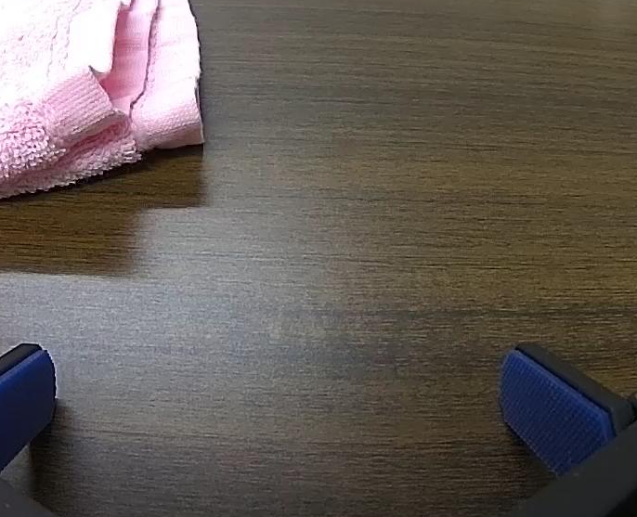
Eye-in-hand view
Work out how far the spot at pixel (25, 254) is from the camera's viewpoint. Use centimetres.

18.3 centimetres

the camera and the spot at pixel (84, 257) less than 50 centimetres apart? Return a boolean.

True

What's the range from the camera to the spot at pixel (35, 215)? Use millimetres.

195 millimetres

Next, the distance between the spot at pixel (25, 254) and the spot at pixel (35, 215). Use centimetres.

1.7 centimetres

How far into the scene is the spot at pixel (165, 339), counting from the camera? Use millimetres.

165 millimetres

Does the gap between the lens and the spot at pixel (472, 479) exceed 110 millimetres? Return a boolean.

True

